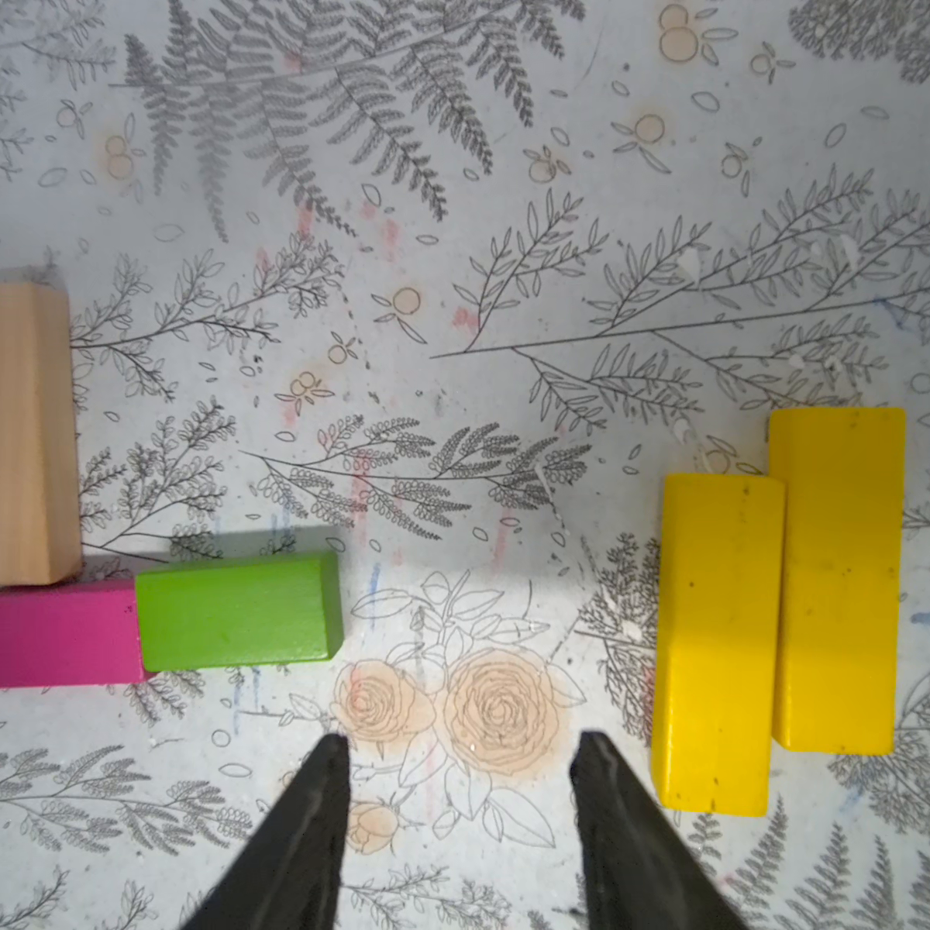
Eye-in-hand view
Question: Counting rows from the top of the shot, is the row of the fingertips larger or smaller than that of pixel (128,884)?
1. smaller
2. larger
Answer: 1

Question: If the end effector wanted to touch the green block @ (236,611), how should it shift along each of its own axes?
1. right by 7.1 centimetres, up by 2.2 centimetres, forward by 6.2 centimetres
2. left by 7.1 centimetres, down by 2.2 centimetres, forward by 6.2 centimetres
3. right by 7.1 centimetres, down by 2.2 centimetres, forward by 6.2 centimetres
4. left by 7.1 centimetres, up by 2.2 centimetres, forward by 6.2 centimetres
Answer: 2

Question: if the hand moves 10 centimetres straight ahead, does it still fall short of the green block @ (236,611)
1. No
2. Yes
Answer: 1

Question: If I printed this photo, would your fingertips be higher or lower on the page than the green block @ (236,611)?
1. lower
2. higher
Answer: 1

